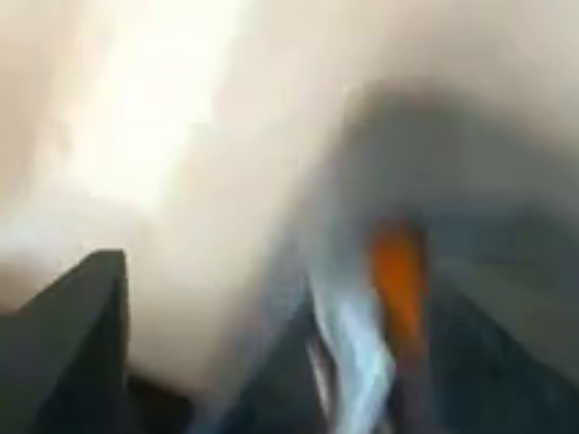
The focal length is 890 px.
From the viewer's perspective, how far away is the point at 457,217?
0.285 meters

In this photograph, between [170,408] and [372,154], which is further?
[170,408]

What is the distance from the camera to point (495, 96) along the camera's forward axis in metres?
0.264

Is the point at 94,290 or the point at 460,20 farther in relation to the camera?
the point at 460,20

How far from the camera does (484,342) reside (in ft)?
0.302

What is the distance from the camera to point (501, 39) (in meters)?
0.255

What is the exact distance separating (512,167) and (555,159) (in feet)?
0.041

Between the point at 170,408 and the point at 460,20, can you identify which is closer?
the point at 460,20

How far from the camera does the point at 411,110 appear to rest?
0.267m

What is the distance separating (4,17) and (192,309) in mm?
118

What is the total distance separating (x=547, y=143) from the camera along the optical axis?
0.891ft

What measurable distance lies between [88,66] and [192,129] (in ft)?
0.123

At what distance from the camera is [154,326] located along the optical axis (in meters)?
0.312

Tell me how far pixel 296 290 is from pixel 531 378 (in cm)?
21.9

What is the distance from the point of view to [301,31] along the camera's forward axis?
0.838ft

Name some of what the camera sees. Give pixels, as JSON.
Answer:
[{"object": "blurred orange packet", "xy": [394, 277]}]

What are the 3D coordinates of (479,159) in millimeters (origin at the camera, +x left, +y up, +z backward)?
(-56, 18, -275)

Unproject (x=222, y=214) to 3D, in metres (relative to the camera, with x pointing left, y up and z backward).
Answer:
(0.023, 0.001, -0.288)
